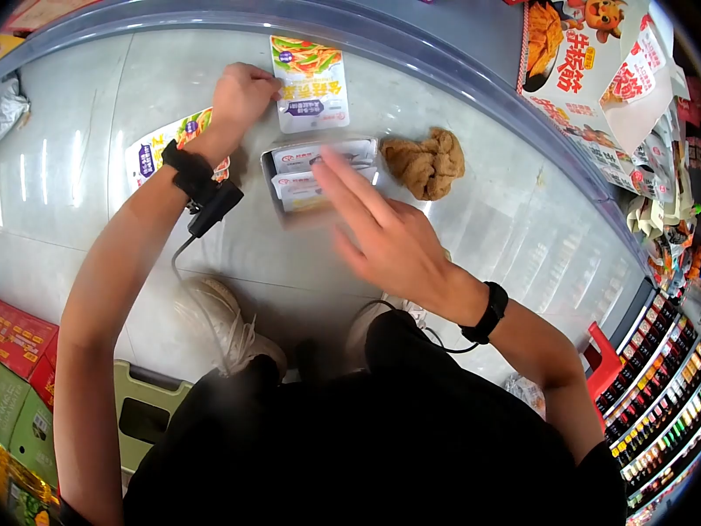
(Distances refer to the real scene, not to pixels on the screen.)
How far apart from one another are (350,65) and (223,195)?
0.256 metres

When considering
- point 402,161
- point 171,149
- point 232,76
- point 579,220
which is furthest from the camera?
point 579,220

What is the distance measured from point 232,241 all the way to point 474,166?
0.435 metres

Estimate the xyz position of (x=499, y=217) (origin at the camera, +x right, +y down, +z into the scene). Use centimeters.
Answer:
(30.9, -9.3, 49.0)

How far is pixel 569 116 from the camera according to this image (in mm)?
174

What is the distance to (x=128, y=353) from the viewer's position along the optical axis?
0.450m

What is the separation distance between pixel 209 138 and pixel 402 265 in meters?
0.214

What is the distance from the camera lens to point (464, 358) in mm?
726

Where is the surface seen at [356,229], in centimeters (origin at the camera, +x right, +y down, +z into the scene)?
(0.5, -2.8, 22.5)

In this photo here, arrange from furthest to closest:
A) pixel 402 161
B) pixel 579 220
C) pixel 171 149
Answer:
pixel 579 220, pixel 402 161, pixel 171 149

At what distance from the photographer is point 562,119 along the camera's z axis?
7.52 inches

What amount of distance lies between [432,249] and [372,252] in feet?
0.210

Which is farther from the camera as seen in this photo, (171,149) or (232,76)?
(232,76)

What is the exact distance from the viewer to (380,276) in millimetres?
247

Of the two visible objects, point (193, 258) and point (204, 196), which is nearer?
point (204, 196)

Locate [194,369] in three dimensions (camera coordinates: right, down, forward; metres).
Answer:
(-0.357, 0.246, 0.511)

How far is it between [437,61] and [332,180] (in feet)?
0.520

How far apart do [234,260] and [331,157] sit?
0.898ft

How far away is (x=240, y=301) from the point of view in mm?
458

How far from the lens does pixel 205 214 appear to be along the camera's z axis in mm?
246

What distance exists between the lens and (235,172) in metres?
0.348

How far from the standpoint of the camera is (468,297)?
248 mm

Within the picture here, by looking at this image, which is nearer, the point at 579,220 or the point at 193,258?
the point at 193,258
